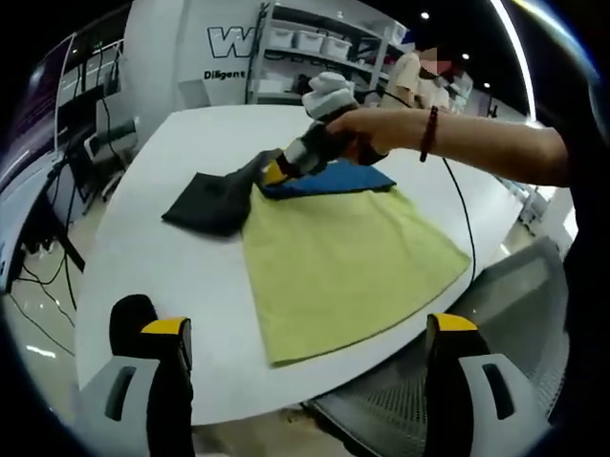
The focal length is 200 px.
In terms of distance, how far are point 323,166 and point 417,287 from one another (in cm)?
21.9

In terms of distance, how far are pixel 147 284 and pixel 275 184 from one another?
241mm

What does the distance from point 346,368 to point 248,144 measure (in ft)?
1.712

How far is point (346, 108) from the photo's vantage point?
0.758 ft

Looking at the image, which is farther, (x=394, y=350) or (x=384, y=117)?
(x=384, y=117)

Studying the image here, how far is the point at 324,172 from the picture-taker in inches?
16.43

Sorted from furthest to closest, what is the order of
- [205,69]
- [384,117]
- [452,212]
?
1. [205,69]
2. [452,212]
3. [384,117]

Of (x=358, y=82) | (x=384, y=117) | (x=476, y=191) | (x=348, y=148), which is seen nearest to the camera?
(x=384, y=117)

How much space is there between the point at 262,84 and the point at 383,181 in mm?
1978

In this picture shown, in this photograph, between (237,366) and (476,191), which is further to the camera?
(476,191)

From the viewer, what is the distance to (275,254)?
0.803ft

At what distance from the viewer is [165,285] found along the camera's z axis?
0.185 m

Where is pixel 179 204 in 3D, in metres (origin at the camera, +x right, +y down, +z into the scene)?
(-0.203, -0.039, 0.281)

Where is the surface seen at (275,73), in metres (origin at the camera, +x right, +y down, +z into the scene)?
(-0.351, -1.803, 1.832)

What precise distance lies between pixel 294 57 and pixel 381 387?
3.089 meters

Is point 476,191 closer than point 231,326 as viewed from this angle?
No

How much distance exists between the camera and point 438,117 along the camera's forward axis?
17.1 cm

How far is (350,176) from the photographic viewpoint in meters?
0.426

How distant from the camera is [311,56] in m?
2.061

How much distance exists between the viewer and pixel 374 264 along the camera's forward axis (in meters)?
0.259

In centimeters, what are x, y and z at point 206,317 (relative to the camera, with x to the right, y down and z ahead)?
(-9.9, 8.9, 17.3)

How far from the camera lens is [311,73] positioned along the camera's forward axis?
2251 millimetres

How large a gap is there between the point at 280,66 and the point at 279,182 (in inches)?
106.22
